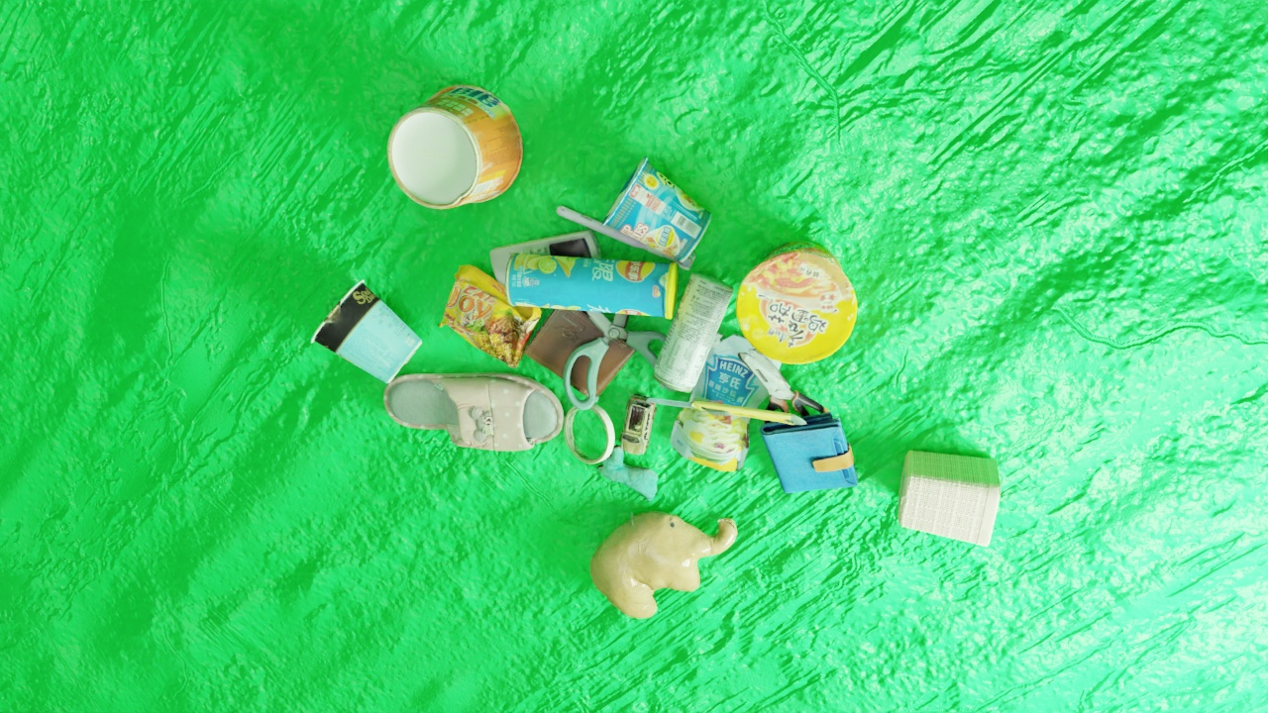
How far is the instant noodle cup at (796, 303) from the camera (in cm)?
109.4
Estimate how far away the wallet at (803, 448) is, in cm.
118.6
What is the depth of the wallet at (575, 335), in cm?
123.1
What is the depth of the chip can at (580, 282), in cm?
114.9
